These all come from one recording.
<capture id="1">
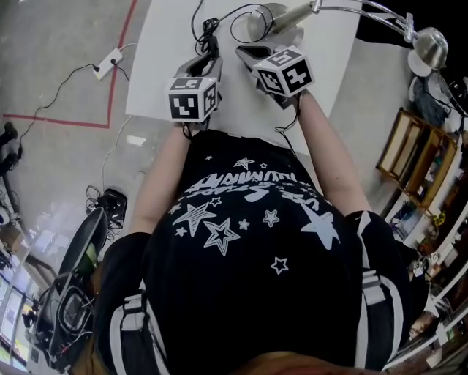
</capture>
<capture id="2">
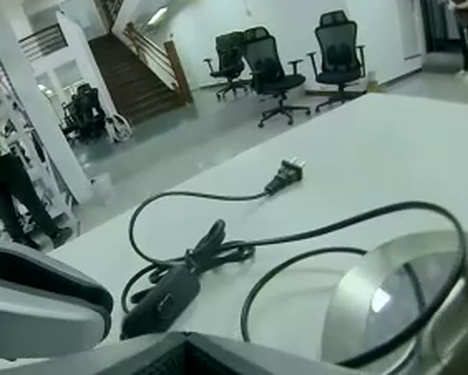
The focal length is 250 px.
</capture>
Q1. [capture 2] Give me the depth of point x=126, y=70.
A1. Estimated at 4.6 meters.

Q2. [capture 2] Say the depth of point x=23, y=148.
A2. The camera is 1.9 meters from point x=23, y=148.

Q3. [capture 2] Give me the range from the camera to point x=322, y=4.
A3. About 2.9 meters.

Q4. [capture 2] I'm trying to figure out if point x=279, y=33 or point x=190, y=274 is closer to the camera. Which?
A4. Point x=190, y=274, I think.

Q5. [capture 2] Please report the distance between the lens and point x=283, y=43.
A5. About 3.7 meters from the camera.

